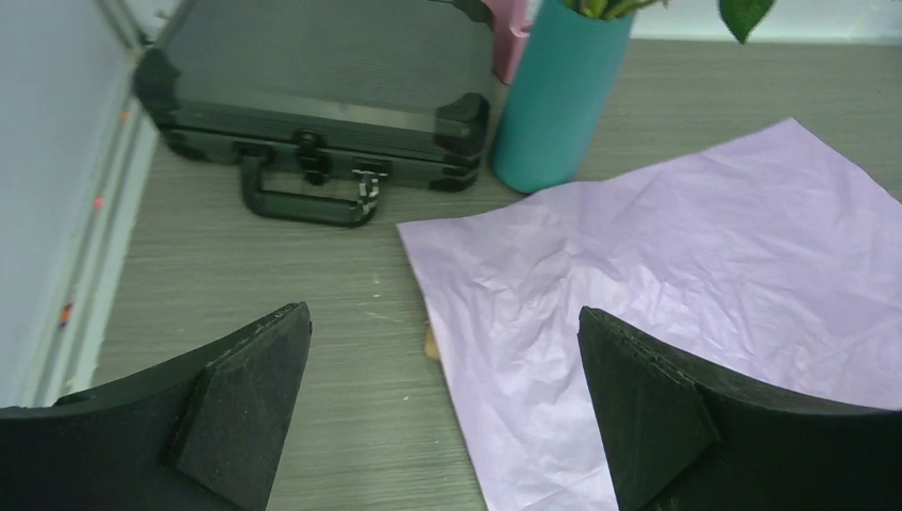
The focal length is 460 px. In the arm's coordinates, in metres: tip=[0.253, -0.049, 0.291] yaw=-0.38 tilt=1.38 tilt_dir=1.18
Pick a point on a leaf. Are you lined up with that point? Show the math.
Leaf: pixel (744, 23)
Spot straight below the gripper: (418, 435)
Gap right in the picture ≈ 0.182 m
Gap up in the picture ≈ 0.200 m
Picture right, in the arm's axes = (cos(yaw), sin(yaw)) = (cos(-0.38), sin(-0.38)) = (0.929, -0.371)
Picture up, in the arm's axes = (-sin(yaw), cos(yaw)) = (0.371, 0.929)
Move = gap right · picture right + gap up · picture up = 0.182 · (0.929, -0.371) + 0.200 · (0.371, 0.929) = (0.243, 0.118) m
Goal = tip + move = (0.253, -0.049) + (0.243, 0.118) = (0.496, 0.069) m
Length of the move = √(0.243² + 0.118²) = 0.270 m
Lined up (within 0.02 m)? 0.270 ≥ 0.02, so no
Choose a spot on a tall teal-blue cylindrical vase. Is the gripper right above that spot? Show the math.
Tall teal-blue cylindrical vase: pixel (574, 50)
Spot straight below the gripper: (418, 435)
Gap right in the picture ≈ 0.107 m
Gap up in the picture ≈ 0.257 m
Picture right, in the arm's axes = (cos(yaw), sin(yaw)) = (cos(-0.38), sin(-0.38)) = (0.929, -0.371)
Picture up, in the arm's axes = (-sin(yaw), cos(yaw)) = (0.371, 0.929)
Move = gap right · picture right + gap up · picture up = 0.107 · (0.929, -0.371) + 0.257 · (0.371, 0.929) = (0.195, 0.199) m
Goal = tip + move = (0.253, -0.049) + (0.195, 0.199) = (0.448, 0.150) m
Length of the move = √(0.195² + 0.199²) = 0.279 m
Lined up (within 0.02 m)? 0.279 ≥ 0.02, so no
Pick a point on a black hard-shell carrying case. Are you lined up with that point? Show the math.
Black hard-shell carrying case: pixel (323, 89)
Spot straight below the gripper: (418, 435)
Gap right in the picture ≈ -0.101 m
Gap up in the picture ≈ 0.288 m
Picture right, in the arm's axes = (cos(yaw), sin(yaw)) = (cos(-0.38), sin(-0.38)) = (0.929, -0.371)
Picture up, in the arm's axes = (-sin(yaw), cos(yaw)) = (0.371, 0.929)
Move = gap right · picture right + gap up · picture up = -0.101 · (0.929, -0.371) + 0.288 · (0.371, 0.929) = (0.013, 0.305) m
Goal = tip + move = (0.253, -0.049) + (0.013, 0.305) = (0.266, 0.256) m
Length of the move = √(0.013² + 0.305²) = 0.305 m
Lined up (within 0.02 m)? 0.305 ≥ 0.02, so no
